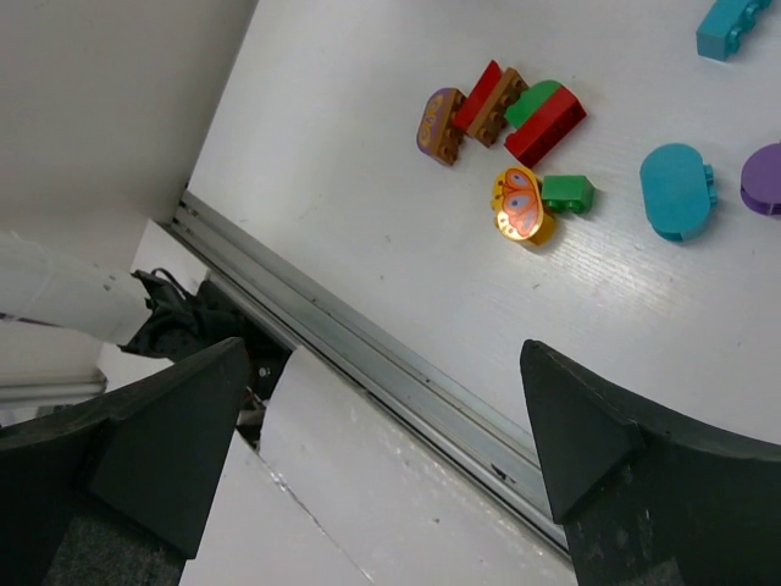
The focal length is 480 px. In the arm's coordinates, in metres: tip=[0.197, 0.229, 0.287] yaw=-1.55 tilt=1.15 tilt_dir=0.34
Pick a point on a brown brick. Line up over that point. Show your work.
Brown brick: pixel (503, 100)
Spot straight below the gripper: (600, 367)
Gap right in the picture: about -0.054 m
Gap up in the picture: about 0.225 m
Picture right, in the arm's axes = (cos(yaw), sin(yaw)) = (cos(-1.55), sin(-1.55)) = (0.021, -1.000)
Picture up, in the arm's axes = (-sin(yaw), cos(yaw)) = (1.000, 0.021)
Move = gap right * picture right + gap up * picture up = -0.054 * (0.021, -1.000) + 0.225 * (1.000, 0.021) = (0.224, 0.059) m
New position = tip + move = (0.197, 0.229) + (0.224, 0.059) = (0.421, 0.288) m
Distance to move = sqrt(0.224^2 + 0.059^2) = 0.232 m
Lined up before moving (within 0.02 m)? 0.232 >= 0.02, so no
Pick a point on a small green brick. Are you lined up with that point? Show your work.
Small green brick: pixel (568, 192)
Spot straight below the gripper: (600, 367)
Gap right in the picture: about -0.005 m
Gap up in the picture: about 0.131 m
Picture right, in the arm's axes = (cos(yaw), sin(yaw)) = (cos(-1.55), sin(-1.55)) = (0.021, -1.000)
Picture up, in the arm's axes = (-sin(yaw), cos(yaw)) = (1.000, 0.021)
Move = gap right * picture right + gap up * picture up = -0.005 * (0.021, -1.000) + 0.131 * (1.000, 0.021) = (0.131, 0.008) m
New position = tip + move = (0.197, 0.229) + (0.131, 0.008) = (0.328, 0.237) m
Distance to move = sqrt(0.131^2 + 0.008^2) = 0.131 m
Lined up (within 0.02 m)? 0.131 >= 0.02, so no
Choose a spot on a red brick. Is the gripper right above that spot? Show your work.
Red brick: pixel (480, 92)
Spot straight below the gripper: (600, 367)
Gap right in the picture: about -0.073 m
Gap up in the picture: about 0.238 m
Picture right, in the arm's axes = (cos(yaw), sin(yaw)) = (cos(-1.55), sin(-1.55)) = (0.021, -1.000)
Picture up, in the arm's axes = (-sin(yaw), cos(yaw)) = (1.000, 0.021)
Move = gap right * picture right + gap up * picture up = -0.073 * (0.021, -1.000) + 0.238 * (1.000, 0.021) = (0.236, 0.078) m
New position = tip + move = (0.197, 0.229) + (0.236, 0.078) = (0.433, 0.307) m
Distance to move = sqrt(0.236^2 + 0.078^2) = 0.249 m
Lined up (within 0.02 m)? 0.249 >= 0.02, so no
